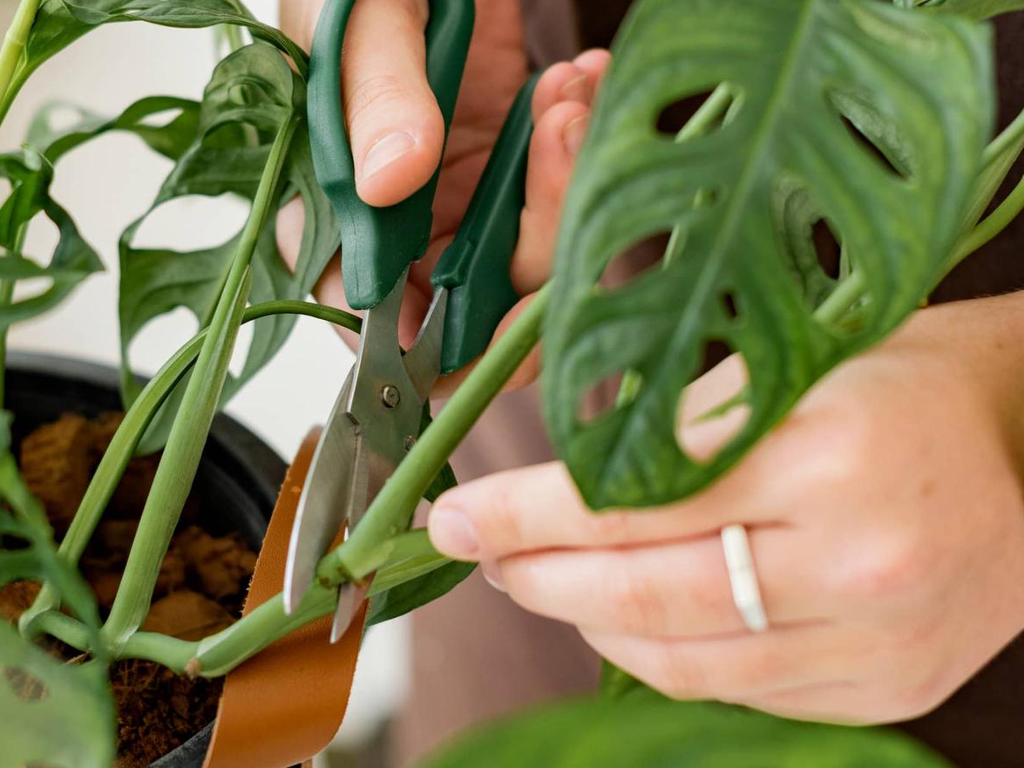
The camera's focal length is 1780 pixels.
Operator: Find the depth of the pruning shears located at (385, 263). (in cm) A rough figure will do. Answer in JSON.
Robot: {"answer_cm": 49}
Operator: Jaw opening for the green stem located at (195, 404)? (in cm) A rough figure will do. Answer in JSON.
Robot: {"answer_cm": 1}
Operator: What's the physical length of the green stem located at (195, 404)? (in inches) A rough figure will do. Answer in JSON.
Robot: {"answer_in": 6}
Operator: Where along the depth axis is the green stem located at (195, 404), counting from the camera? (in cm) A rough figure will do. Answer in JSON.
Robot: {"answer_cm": 45}
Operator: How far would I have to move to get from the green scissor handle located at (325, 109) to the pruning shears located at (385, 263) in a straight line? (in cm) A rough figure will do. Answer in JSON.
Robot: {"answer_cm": 4}
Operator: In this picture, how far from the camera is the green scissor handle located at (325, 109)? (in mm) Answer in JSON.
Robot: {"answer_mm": 480}
